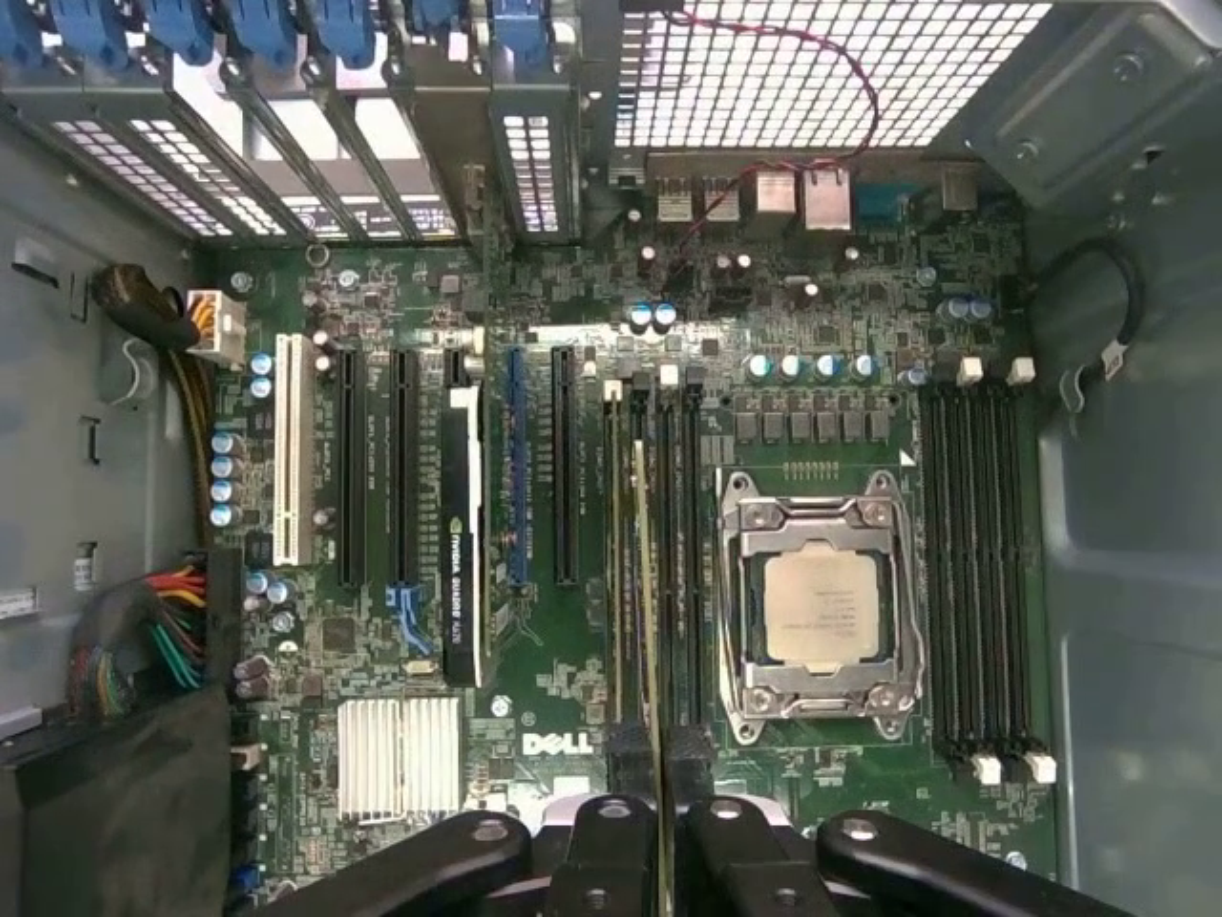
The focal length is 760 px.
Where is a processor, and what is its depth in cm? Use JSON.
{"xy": [820, 608], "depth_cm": 28.4}
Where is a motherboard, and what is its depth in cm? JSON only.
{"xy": [802, 287], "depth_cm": 29.5}
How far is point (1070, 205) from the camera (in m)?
0.251
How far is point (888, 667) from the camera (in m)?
0.284
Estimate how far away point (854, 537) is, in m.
0.287
